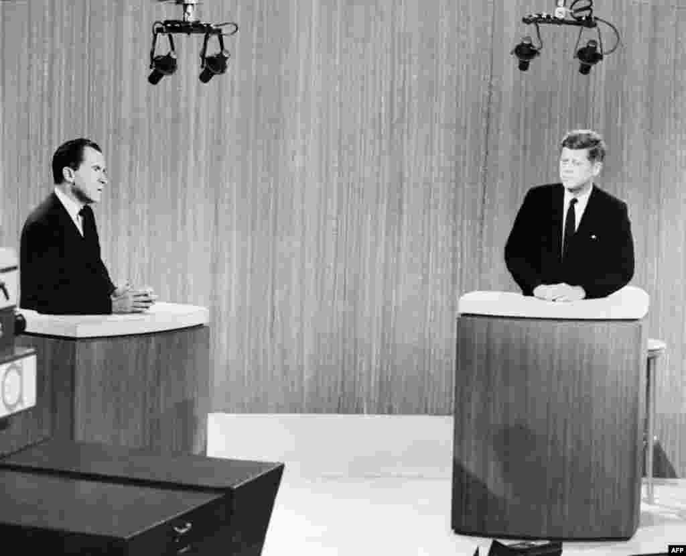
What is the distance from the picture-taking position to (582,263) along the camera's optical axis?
8.52 metres

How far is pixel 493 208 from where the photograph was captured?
34.7ft

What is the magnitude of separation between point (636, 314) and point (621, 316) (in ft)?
0.20

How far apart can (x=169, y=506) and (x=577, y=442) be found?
5.35m

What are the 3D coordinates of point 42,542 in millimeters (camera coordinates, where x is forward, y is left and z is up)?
(2753, 396, -348)

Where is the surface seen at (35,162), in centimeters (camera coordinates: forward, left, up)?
(1042, 154, 58)

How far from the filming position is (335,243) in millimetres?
10634

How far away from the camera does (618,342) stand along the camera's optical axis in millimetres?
8061

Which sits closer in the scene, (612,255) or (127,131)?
(612,255)

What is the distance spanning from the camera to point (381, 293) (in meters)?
10.7

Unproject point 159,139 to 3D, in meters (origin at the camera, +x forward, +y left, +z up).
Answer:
(10.47, 0.92, 0.69)

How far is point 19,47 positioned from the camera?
10.4 meters

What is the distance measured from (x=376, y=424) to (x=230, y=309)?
3.09 feet

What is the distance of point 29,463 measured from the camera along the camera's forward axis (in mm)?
3294

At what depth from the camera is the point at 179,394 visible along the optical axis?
7.90 meters

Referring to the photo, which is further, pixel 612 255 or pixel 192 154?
pixel 192 154

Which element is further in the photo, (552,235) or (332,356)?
(332,356)

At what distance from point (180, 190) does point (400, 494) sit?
6.92 ft

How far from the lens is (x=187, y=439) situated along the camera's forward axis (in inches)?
315

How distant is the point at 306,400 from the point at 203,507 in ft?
25.4

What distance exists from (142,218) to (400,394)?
63.1 inches
